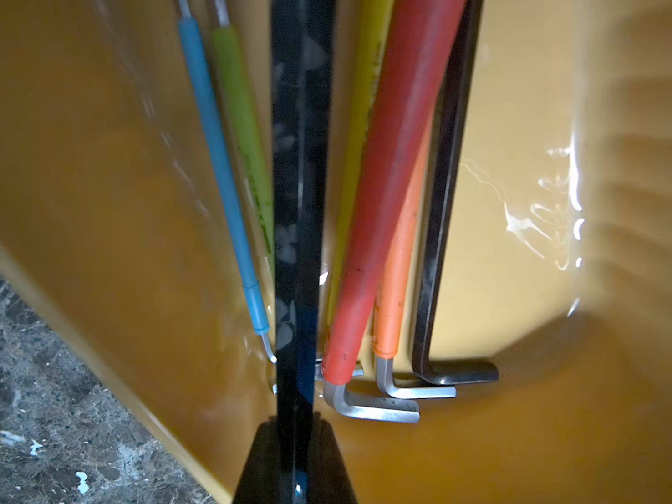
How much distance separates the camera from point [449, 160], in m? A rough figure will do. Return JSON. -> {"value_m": 0.11}
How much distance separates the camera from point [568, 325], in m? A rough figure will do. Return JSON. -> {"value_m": 0.15}
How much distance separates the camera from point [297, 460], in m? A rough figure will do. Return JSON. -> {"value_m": 0.08}
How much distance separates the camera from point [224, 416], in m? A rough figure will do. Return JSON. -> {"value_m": 0.10}
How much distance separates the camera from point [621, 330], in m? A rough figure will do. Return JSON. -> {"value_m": 0.14}
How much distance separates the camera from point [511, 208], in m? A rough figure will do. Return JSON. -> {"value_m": 0.13}
